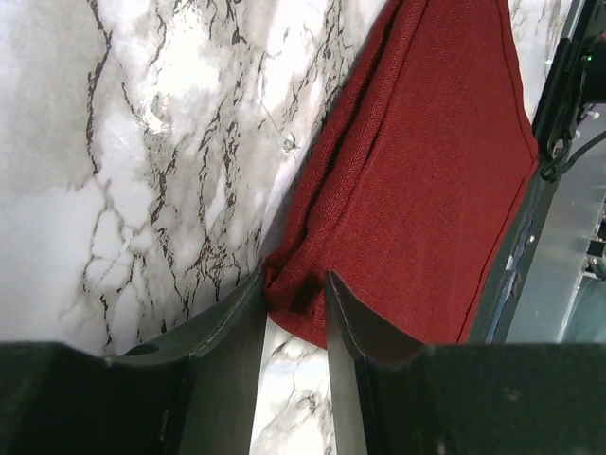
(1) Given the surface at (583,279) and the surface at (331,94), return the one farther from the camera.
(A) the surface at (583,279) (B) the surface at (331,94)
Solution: A
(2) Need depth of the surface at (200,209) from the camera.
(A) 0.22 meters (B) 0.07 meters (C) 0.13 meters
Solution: C
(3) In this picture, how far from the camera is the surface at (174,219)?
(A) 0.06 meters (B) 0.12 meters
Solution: B
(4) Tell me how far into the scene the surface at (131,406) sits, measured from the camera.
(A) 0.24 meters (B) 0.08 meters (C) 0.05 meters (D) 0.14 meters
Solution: C
